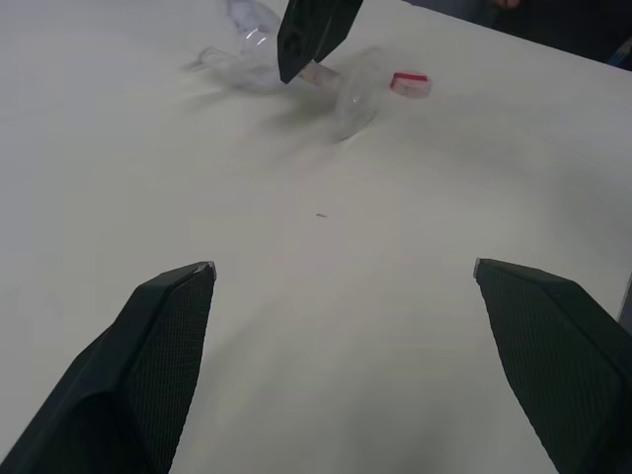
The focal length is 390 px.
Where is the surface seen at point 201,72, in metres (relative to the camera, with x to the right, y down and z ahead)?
(-0.099, -0.145, 0.336)

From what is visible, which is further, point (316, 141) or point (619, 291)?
point (316, 141)

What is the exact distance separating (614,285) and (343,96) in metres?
0.228

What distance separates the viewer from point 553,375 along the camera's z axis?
6.9 cm

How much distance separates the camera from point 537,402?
7.4 centimetres

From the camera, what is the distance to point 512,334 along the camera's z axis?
0.084 m

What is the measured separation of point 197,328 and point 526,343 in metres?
0.071

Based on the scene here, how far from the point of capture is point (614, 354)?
0.059 m

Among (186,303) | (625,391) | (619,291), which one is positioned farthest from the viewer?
(619,291)

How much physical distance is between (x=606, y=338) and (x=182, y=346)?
76 millimetres

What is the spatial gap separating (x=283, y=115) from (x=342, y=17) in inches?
3.30

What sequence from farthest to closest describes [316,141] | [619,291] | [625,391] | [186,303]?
[316,141]
[619,291]
[186,303]
[625,391]

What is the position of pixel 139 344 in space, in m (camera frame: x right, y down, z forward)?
(-0.028, 0.017, 0.062)

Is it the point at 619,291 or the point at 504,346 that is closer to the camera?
the point at 504,346

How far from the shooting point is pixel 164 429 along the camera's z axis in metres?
0.068

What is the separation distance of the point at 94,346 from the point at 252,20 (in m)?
0.293

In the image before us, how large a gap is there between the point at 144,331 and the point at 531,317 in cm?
7.3

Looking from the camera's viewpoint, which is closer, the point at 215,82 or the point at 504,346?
the point at 504,346

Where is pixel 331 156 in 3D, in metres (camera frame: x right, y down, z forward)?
(0.012, -0.059, 0.279)

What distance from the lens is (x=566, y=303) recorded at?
0.070 metres

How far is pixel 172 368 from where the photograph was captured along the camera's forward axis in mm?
72

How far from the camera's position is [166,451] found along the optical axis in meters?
0.069

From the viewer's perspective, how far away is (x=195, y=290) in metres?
0.088
